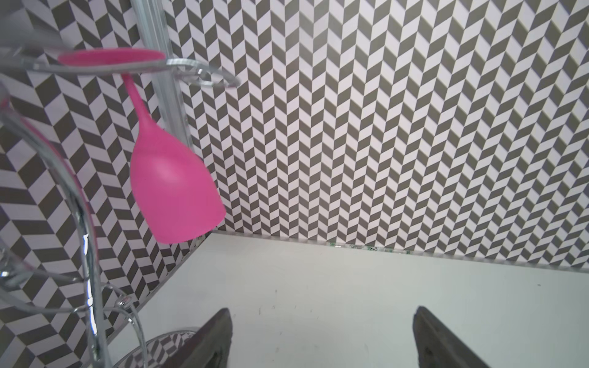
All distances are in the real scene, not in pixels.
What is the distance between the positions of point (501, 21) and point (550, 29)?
0.072m

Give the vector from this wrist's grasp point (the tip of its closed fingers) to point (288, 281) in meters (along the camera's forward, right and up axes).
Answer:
(0.317, -0.048, -0.107)

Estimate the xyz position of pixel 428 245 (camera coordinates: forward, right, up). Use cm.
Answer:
(50.1, 28.1, -10.9)

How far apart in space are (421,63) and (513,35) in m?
0.133

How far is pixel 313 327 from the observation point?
0.332 meters

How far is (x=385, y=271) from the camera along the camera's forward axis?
1.446 feet

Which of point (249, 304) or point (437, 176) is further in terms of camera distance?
point (437, 176)

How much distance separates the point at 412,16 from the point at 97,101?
0.506 metres

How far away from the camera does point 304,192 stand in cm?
49.6

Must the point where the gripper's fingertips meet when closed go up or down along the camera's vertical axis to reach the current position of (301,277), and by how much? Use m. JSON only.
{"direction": "down", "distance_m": 0.104}

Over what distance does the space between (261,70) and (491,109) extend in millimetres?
426

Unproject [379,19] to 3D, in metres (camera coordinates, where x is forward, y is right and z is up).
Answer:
(0.342, 0.111, 0.278)

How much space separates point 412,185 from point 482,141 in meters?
0.142

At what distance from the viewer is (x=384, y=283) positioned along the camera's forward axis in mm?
412

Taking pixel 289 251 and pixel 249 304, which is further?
pixel 289 251

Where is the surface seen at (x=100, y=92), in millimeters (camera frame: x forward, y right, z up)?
(313, -323, 150)

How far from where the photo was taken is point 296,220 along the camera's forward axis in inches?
20.92

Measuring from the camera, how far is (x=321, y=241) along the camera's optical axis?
535mm

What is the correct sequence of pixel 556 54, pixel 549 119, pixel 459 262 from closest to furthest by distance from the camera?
pixel 556 54 < pixel 549 119 < pixel 459 262

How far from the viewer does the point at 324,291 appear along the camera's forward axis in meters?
0.393

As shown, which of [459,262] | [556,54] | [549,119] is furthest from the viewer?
[459,262]

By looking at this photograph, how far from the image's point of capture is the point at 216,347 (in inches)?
3.01

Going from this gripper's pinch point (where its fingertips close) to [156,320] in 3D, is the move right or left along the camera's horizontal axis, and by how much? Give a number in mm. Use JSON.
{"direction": "left", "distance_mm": 254}

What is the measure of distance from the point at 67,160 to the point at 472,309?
669 mm

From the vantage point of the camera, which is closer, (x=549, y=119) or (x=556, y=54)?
(x=556, y=54)

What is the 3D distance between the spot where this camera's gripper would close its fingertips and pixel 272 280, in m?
0.341

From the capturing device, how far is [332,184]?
476 millimetres
